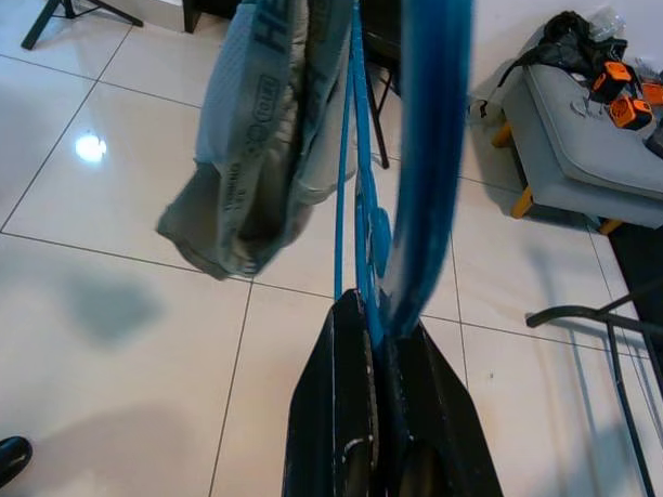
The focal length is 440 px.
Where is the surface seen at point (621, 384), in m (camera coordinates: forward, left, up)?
(0.973, -0.643, -0.303)

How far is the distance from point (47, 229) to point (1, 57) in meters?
0.54

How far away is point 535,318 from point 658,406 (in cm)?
38.0

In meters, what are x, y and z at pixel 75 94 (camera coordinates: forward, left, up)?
(1.133, 0.670, 0.402)

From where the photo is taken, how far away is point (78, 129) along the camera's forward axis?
1084 millimetres

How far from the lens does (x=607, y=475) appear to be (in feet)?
3.17

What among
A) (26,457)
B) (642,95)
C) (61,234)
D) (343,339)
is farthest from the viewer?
(642,95)

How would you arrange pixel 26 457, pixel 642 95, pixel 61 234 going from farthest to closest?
pixel 642 95, pixel 61 234, pixel 26 457

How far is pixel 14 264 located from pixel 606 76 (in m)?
1.46

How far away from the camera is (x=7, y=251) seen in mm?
885

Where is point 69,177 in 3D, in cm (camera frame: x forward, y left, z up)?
(101.5, 61.1, 16.7)

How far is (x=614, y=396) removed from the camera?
1.09m

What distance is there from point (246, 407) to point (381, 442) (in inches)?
34.92

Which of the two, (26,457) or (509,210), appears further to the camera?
(509,210)

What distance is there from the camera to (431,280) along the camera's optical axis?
0.229 feet

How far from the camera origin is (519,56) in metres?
1.35

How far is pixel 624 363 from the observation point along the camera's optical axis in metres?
1.15

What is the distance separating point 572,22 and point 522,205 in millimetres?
521

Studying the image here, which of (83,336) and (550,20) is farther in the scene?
(550,20)

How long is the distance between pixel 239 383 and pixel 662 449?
39.41 inches

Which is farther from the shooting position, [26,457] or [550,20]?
[550,20]

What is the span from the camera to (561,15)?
122.0cm

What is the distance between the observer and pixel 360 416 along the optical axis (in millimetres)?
65
